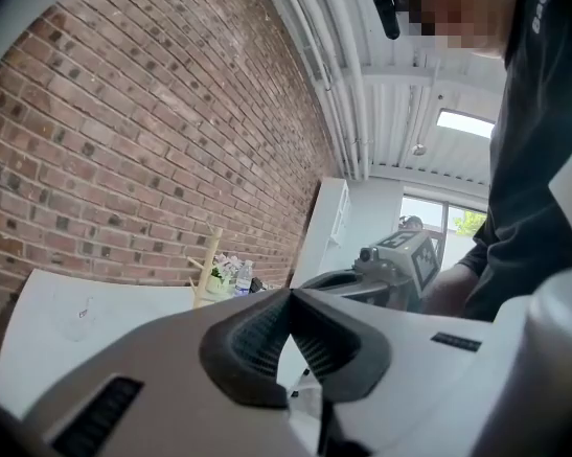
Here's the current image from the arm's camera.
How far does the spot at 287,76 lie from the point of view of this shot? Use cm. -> It's 85 cm away.
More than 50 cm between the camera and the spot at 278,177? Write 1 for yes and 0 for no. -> 1
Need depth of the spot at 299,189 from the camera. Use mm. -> Its depth is about 1452 mm.
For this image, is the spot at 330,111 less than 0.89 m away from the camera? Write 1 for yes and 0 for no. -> 0
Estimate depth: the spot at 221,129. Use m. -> 0.63 m.
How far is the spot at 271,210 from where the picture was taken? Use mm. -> Approximately 1147 mm.
